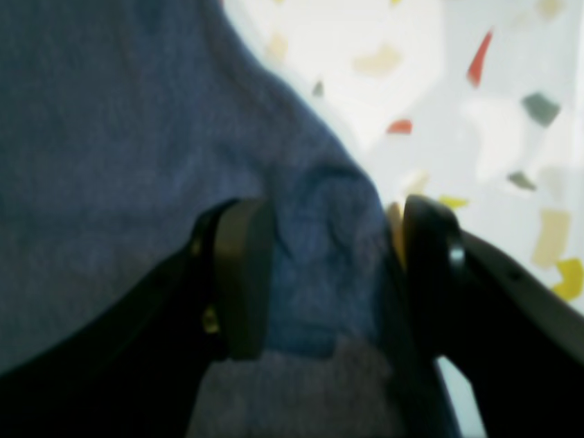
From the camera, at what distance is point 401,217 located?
11.3 cm

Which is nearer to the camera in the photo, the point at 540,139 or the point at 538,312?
the point at 538,312

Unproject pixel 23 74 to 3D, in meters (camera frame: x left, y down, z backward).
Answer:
(0.092, -0.050, -0.143)

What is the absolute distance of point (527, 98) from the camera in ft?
0.330

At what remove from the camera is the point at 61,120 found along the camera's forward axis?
0.140 metres

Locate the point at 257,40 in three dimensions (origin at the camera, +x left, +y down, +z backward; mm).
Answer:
(10, -55, -120)

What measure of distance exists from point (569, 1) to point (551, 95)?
0.079 feet

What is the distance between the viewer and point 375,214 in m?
0.110

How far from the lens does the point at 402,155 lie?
113 mm

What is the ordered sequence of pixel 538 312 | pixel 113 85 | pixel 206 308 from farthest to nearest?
pixel 113 85 → pixel 206 308 → pixel 538 312

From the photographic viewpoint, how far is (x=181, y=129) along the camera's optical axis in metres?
0.116

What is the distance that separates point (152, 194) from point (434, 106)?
3.45 inches

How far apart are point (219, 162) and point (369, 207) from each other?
1.80 inches

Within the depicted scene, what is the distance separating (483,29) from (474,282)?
7.3 cm

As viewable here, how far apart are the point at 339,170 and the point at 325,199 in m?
0.011

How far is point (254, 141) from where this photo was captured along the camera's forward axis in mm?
110

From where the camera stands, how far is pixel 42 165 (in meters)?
0.138

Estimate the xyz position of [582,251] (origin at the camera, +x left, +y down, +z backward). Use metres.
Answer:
(-0.084, 0.009, -0.101)

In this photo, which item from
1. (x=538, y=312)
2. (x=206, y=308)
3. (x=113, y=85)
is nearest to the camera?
(x=538, y=312)

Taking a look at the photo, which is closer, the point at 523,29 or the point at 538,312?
the point at 538,312

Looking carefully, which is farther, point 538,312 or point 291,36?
point 291,36

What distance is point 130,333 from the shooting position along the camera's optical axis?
0.218 feet
